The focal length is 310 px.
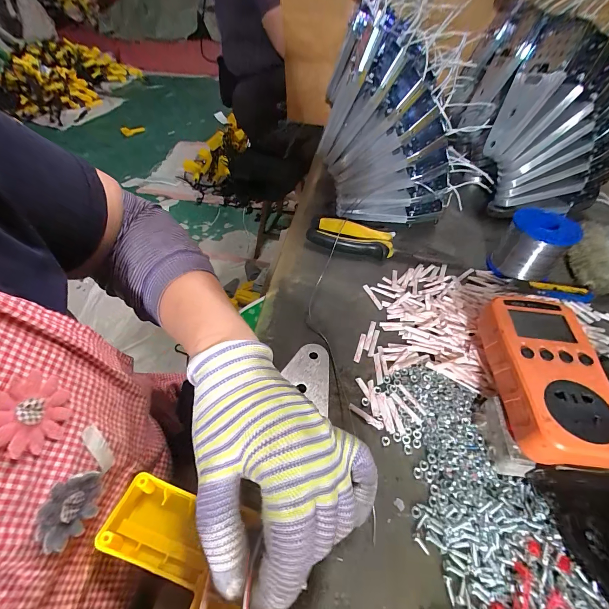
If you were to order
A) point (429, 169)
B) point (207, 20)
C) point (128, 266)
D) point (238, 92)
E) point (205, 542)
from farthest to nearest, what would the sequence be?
point (207, 20) > point (238, 92) > point (429, 169) > point (128, 266) > point (205, 542)

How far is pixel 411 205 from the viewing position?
0.392 m

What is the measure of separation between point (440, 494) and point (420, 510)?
0.77 inches

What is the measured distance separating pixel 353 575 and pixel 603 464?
0.562ft

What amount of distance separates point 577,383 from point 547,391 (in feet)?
0.083

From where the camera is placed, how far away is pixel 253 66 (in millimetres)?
734

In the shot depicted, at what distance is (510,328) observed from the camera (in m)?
0.242

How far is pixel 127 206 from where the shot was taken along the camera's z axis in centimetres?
28.7

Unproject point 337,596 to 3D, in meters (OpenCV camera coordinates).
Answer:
(0.021, 0.184, 0.193)

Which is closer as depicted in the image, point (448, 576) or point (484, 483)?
point (448, 576)

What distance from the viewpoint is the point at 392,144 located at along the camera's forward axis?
13.89 inches

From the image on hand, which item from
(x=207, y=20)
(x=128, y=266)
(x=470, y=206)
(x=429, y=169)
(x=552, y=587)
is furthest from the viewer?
(x=207, y=20)

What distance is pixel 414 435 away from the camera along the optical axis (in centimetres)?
25.1

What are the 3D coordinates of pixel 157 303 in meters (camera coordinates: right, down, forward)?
(-0.125, -0.001, 0.261)

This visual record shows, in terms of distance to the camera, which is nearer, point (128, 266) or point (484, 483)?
point (484, 483)

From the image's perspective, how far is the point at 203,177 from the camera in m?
1.775

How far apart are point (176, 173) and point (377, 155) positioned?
179.0 centimetres

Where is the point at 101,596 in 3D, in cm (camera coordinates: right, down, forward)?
(-12.8, 18.4, 19.3)

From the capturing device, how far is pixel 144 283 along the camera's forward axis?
0.264 meters

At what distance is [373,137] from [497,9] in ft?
1.023

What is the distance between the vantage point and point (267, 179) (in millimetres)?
1522

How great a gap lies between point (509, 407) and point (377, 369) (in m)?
0.103

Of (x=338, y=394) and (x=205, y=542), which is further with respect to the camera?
(x=338, y=394)
